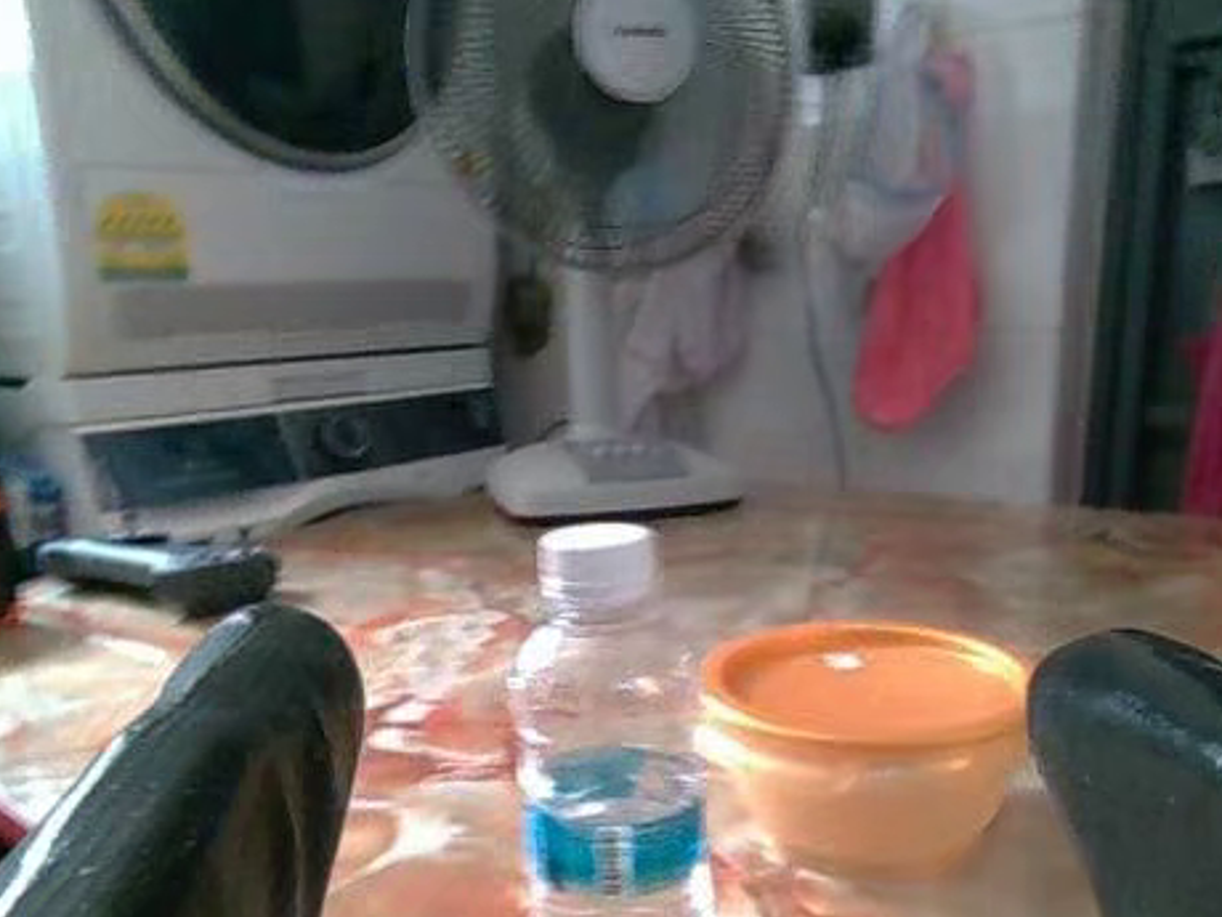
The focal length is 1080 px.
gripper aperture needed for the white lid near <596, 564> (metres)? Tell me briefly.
Something like 0.034 metres.
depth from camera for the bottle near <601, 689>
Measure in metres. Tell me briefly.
Approximately 0.296 metres.
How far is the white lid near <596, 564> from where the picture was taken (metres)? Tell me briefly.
Close to 0.300 metres.
